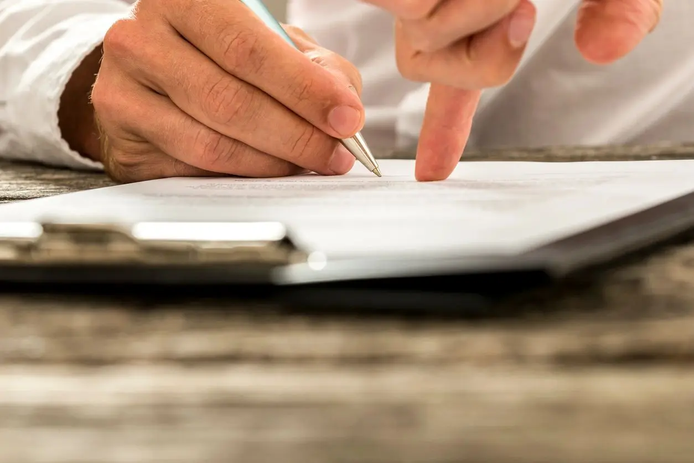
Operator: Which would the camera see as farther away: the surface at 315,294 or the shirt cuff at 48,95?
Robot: shirt cuff at 48,95
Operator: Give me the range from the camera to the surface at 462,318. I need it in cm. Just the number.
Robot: 24.8
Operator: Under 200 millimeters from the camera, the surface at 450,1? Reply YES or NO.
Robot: NO
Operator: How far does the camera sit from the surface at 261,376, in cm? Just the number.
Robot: 23.5
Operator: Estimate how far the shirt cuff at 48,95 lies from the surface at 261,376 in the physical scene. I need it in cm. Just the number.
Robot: 33.3
